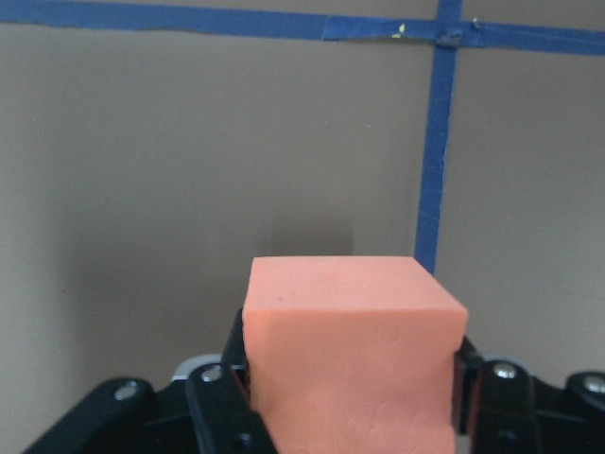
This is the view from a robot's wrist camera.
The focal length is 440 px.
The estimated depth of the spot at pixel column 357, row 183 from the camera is 7.4 inches.
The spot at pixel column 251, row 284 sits 5.4 inches from the camera.
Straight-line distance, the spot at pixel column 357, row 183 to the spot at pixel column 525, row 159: 2.9 inches.
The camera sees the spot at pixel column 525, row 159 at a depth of 7.5 inches.
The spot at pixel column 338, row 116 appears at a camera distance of 7.2 inches.
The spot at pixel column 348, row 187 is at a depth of 7.4 inches.
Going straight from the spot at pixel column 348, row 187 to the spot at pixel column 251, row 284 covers 2.8 inches.
